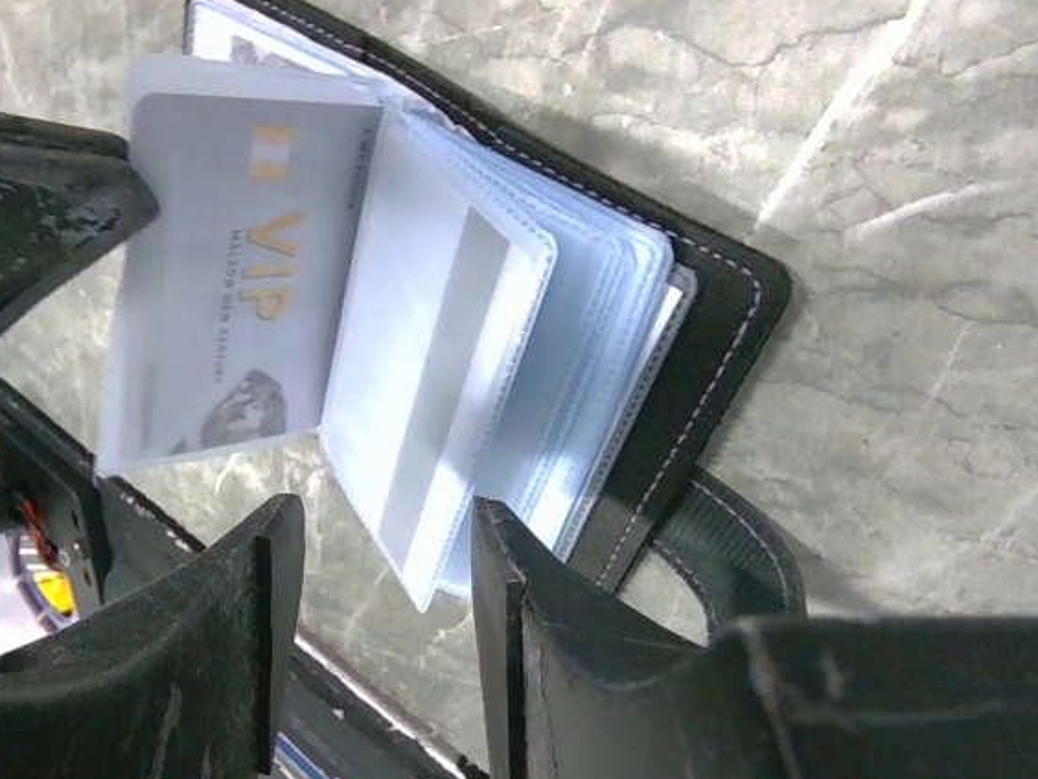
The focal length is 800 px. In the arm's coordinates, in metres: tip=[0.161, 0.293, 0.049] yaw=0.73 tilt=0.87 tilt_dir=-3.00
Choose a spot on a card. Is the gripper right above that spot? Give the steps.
Card: at (232, 293)
Where the gripper would land: (453, 483)
Offset right in the image ~ -0.047 m
Offset up in the image ~ 0.033 m
Image right, in the arm's axes = (cos(yaw), sin(yaw)) = (cos(0.73), sin(0.73)) = (0.745, 0.667)
Image up, in the arm's axes = (-sin(yaw), cos(yaw)) = (-0.667, 0.745)
Move = offset right * image right + offset up * image up = -0.047 * (0.745, 0.667) + 0.033 * (-0.667, 0.745) = (-0.057, -0.007) m
Goal = tip + move = (0.161, 0.293) + (-0.057, -0.007) = (0.104, 0.286) m
Distance to move = sqrt((-0.057)**2 + (-0.007)**2) = 0.057 m
Lined up (within 0.02 m)? 0.057 >= 0.02, so no
